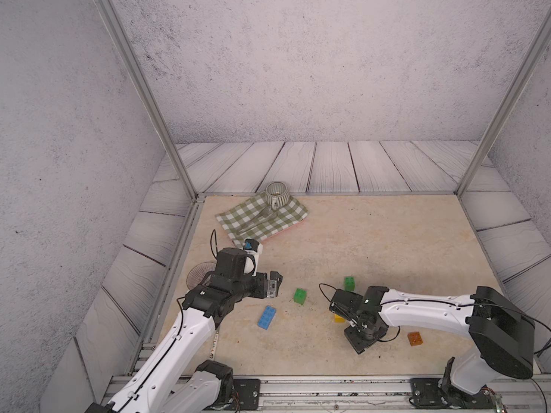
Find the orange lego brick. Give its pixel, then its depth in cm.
(414, 338), 82.7 cm
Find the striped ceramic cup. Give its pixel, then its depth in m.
(277, 196), 1.131 m
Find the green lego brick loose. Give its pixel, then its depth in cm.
(299, 295), 90.0 cm
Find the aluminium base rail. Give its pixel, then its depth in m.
(531, 400), 0.742 m
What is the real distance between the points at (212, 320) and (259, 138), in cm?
73.3
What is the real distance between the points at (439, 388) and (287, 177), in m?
0.89
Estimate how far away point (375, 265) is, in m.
1.01
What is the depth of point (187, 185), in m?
1.20
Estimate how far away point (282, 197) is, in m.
1.14
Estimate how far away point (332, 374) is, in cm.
78.2
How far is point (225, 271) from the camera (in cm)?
60.0
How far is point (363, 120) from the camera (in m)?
1.01
